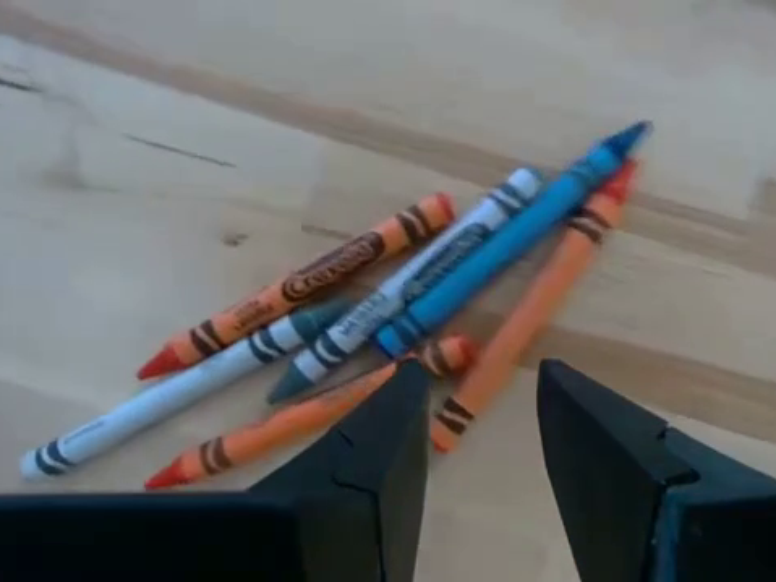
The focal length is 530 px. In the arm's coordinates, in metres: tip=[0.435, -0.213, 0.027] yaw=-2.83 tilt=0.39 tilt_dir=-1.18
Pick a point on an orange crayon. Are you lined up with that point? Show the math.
Orange crayon: at (410, 227)
Going straight down, the gripper lands at: (485, 366)
Offset right in the image ≈ -0.020 m
Offset up in the image ≈ 0.036 m
Image right, in the arm's axes = (cos(yaw), sin(yaw)) = (cos(-2.83), sin(-2.83)) = (-0.952, -0.307)
Image up, in the arm's axes = (-sin(yaw), cos(yaw)) = (0.307, -0.952)
Move = offset right · image right + offset up · image up = -0.020 · (-0.952, -0.307) + 0.036 · (0.307, -0.952) = (0.030, -0.028) m
New position = tip + move = (0.435, -0.213) + (0.030, -0.028) = (0.465, -0.241) m
Length of the move = √(0.030² + (-0.028)²) = 0.041 m
Lined up (within 0.02 m)? 0.041 ≥ 0.02, so no
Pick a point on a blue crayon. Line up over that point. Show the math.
Blue crayon: at (428, 313)
Going straight down, the gripper lands at: (485, 366)
Offset right in the image ≈ -0.014 m
Offset up in the image ≈ 0.014 m
Image right, in the arm's axes = (cos(yaw), sin(yaw)) = (cos(-2.83), sin(-2.83)) = (-0.952, -0.307)
Image up, in the arm's axes = (-sin(yaw), cos(yaw)) = (0.307, -0.952)
Move = offset right · image right + offset up · image up = -0.014 · (-0.952, -0.307) + 0.014 · (0.307, -0.952) = (0.018, -0.009) m
New position = tip + move = (0.435, -0.213) + (0.018, -0.009) = (0.453, -0.222) m
Length of the move = √(0.018² + (-0.009)²) = 0.02012 m
Lined up to begin with (within 0.02 m)? 0.02012 ≥ 0.02, so no
